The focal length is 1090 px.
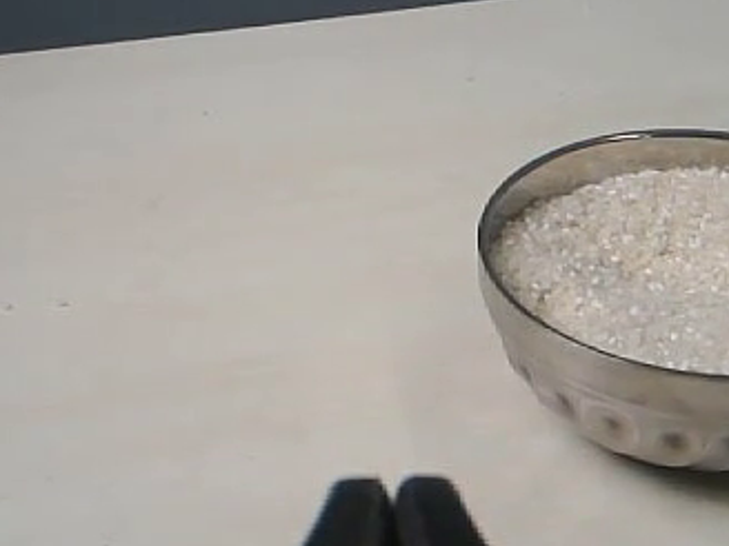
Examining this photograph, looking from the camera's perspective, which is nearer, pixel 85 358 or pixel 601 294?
pixel 601 294

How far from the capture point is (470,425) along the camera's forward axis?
0.361 meters

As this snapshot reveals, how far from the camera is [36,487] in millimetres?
351

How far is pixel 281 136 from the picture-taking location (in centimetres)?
52.9

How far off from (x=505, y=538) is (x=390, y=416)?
6.3cm

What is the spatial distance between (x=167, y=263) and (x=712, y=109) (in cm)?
27.1

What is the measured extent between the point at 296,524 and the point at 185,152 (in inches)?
9.53

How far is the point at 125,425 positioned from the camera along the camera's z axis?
1.217 ft

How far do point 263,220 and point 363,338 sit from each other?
0.094 meters

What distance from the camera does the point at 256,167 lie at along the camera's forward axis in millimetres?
506

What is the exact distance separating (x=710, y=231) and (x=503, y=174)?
0.460 feet

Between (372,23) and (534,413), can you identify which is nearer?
(534,413)

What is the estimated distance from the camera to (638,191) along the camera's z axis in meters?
0.381

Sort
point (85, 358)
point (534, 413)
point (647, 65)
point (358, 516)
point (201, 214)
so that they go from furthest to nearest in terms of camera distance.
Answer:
point (647, 65)
point (201, 214)
point (85, 358)
point (534, 413)
point (358, 516)

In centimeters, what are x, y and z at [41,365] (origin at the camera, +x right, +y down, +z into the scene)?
(-11.7, 3.3, 40.0)

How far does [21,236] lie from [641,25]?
1.161 feet

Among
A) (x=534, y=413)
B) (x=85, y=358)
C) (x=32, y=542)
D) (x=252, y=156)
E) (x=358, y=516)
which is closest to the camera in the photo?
(x=358, y=516)

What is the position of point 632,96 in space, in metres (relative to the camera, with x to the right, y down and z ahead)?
(0.133, -0.088, 0.543)

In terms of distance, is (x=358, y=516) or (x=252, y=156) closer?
(x=358, y=516)

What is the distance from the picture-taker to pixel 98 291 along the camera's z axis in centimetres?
43.4

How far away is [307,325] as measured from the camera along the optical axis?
16.08 inches

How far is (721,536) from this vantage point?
318 millimetres

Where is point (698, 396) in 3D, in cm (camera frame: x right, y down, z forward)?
(8.7, 3.2, 28.3)
